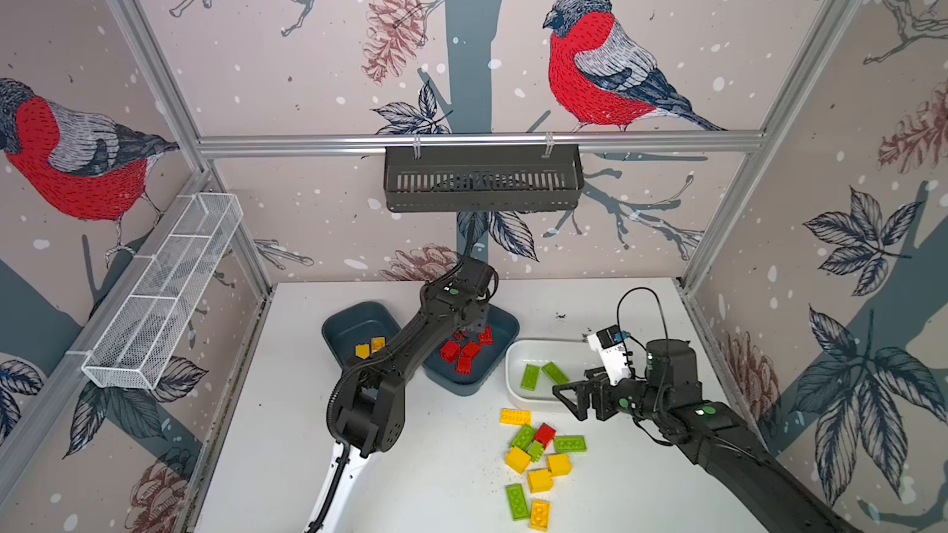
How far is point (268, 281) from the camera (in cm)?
128.4
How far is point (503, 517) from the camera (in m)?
0.845
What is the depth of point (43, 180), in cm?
63.1
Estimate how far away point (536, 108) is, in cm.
94.1
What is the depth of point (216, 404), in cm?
105.6
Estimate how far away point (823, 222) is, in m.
0.811
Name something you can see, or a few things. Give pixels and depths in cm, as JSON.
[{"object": "white mesh wire shelf", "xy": [162, 302], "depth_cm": 78.8}, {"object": "green long lego", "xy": [565, 444], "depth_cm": 93.5}, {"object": "green lego brick", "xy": [523, 439], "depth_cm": 94.1}, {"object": "black hanging wire basket", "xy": [548, 176], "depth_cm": 97.4}]
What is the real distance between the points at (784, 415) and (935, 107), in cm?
57.7
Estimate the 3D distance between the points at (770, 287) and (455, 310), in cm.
70.4
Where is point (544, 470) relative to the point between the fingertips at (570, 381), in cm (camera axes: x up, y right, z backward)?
-18.4, -3.5, -6.0
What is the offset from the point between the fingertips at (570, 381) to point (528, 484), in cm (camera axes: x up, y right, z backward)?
-20.9, -6.8, -5.3
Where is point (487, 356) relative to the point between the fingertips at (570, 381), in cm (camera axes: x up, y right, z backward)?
3.1, -13.8, -21.0
